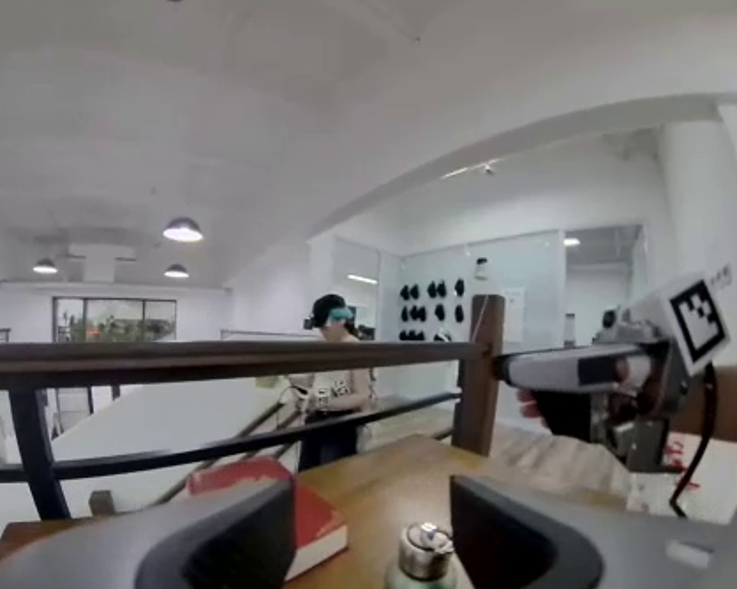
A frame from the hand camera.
**the depth at the point at [515, 233]? Give it in metres. Answer in JSON.**
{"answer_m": 3.11}

**How far is the point at [450, 154] beyond the cup at [418, 584] as seen from the camera? Give it in metres. Answer in JSON.**
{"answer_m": 1.43}

**Estimate depth: the point at [452, 233]. Give it in metres. Answer in JSON.**
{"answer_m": 3.77}

**How far does the point at [256, 417] lie from the point of view of this shot? Give it in metres. Answer in JSON.**
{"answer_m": 1.79}

**how far is it the point at [256, 417] to the cup at [418, 584]
Give it in metres. Answer in JSON.**
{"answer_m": 2.00}

**Estimate how far from the lens the point at [138, 316] is. Give it in metres. Answer in JSON.**
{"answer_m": 4.60}

